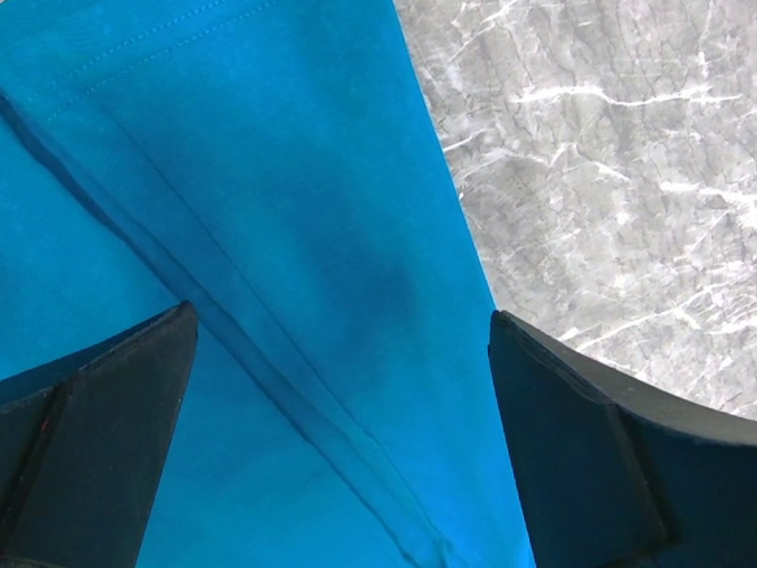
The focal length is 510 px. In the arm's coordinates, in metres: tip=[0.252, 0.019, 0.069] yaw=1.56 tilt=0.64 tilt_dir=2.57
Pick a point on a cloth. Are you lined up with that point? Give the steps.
Cloth: pixel (246, 178)
Going straight down, the gripper lands at: (292, 256)
Offset right in the image ≈ -0.016 m
Offset up in the image ≈ 0.031 m
Image right, in the arm's axes = (cos(yaw), sin(yaw)) = (cos(1.56), sin(1.56)) = (0.011, 1.000)
Image up, in the arm's axes = (-sin(yaw), cos(yaw)) = (-1.000, 0.011)
Move = offset right * image right + offset up * image up = -0.016 * (0.011, 1.000) + 0.031 * (-1.000, 0.011) = (-0.031, -0.016) m
Target = tip + move = (0.252, 0.019) + (-0.031, -0.016) = (0.221, 0.003) m
Length of the move = sqrt((-0.031)^2 + (-0.016)^2) = 0.035 m
Lined up (within 0.02 m)? 0.035 >= 0.02, so no
